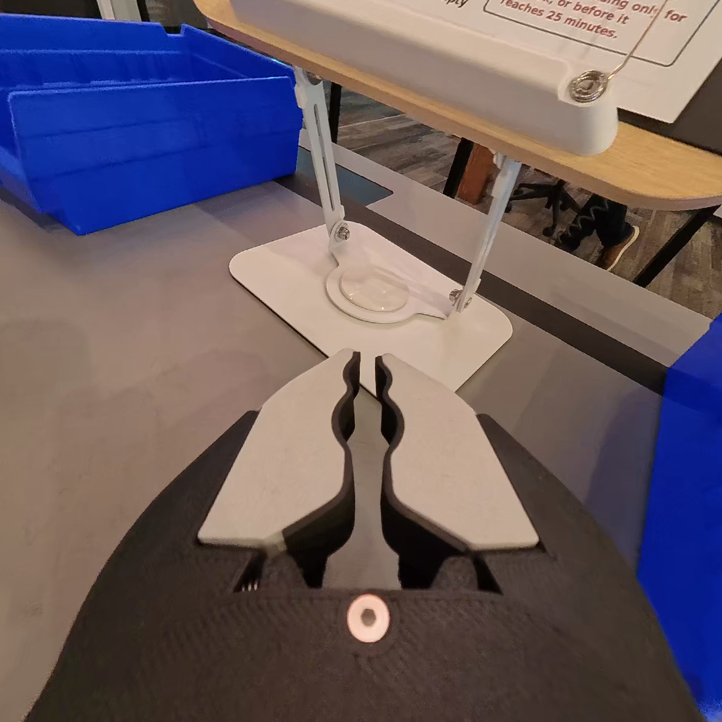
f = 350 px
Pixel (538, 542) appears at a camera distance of 6.2 cm.
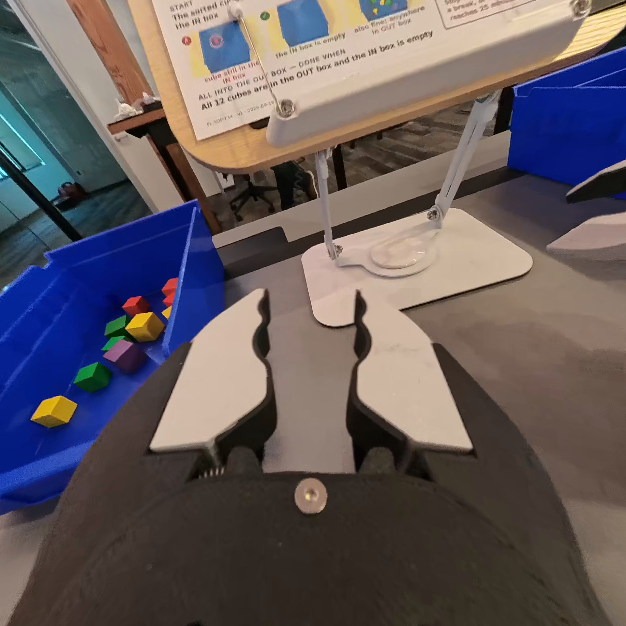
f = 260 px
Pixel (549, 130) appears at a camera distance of 33.1 cm.
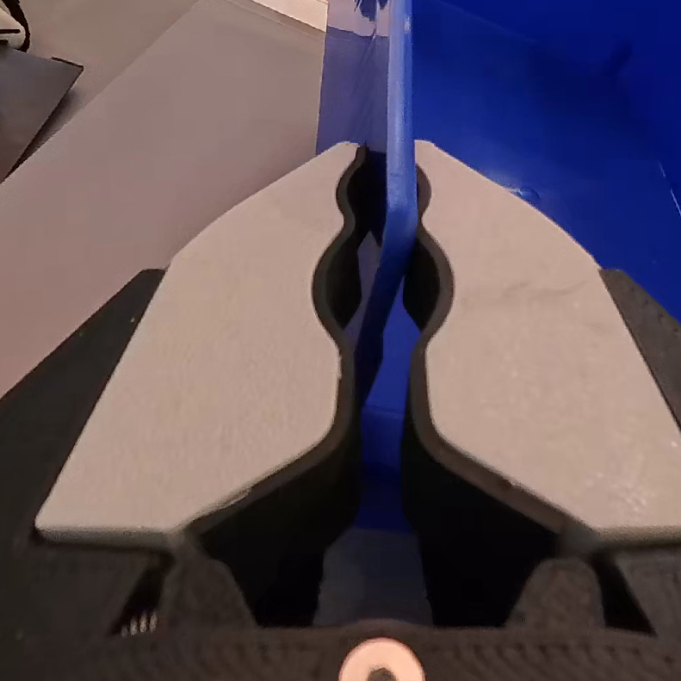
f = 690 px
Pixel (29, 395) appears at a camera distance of 8.1 cm.
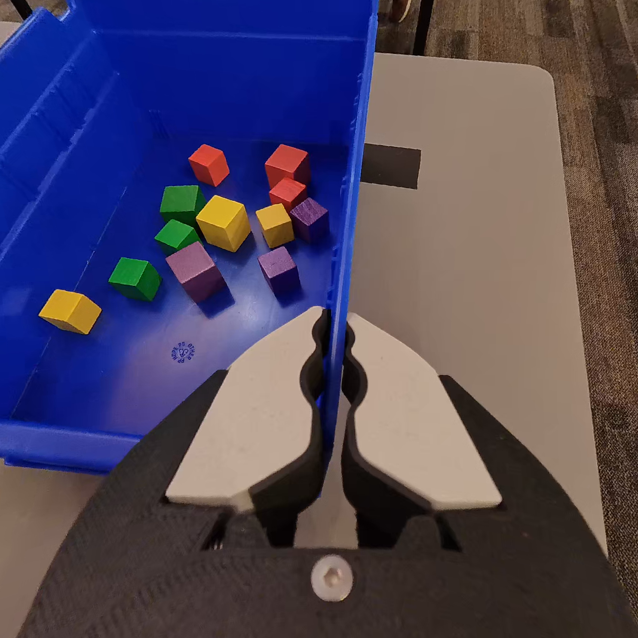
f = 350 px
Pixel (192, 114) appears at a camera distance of 30.9 cm.
